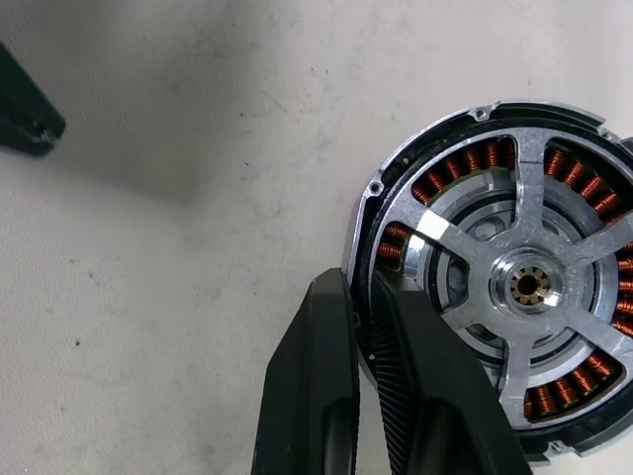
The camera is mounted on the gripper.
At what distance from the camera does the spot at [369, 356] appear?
~0.102 meters

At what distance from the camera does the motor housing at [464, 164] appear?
~0.100 meters

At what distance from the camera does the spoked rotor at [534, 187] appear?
~0.094 meters

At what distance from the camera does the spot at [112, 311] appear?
~0.106 meters

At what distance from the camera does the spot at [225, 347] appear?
~0.114 meters

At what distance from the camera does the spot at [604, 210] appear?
~0.098 meters

